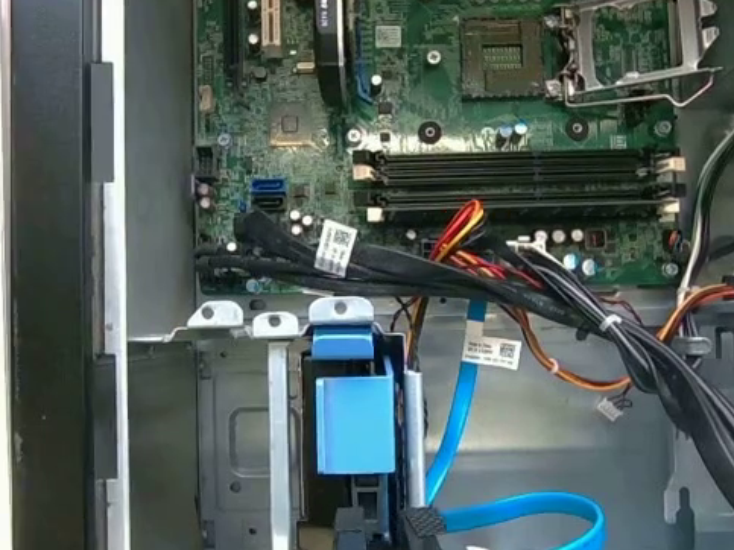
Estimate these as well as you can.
Does the camera see the point at (107, 518) at a greater distance than the point at (306, 32)?
Options: No | Yes
No
is the point at (496, 493) further away than 0.42m from cam
Options: Yes | No
No
Quick one: depth of the point at (654, 148)?
Options: 0.439m | 0.209m | 0.144m | 0.303m
0.303m
depth from camera for the point at (686, 137)
Options: 0.708m | 0.324m
0.324m
Depth reading at the point at (564, 344)?
Options: 0.973m | 1.712m | 0.553m | 0.314m
0.314m
Find the distance between the point at (602, 379) and the camera.
Options: 0.218m | 0.312m | 0.637m | 0.446m
0.312m
Tell me how far it is between the point at (306, 32) and the point at (686, 137).
Options: 0.206m | 0.044m | 0.020m | 0.095m
0.206m
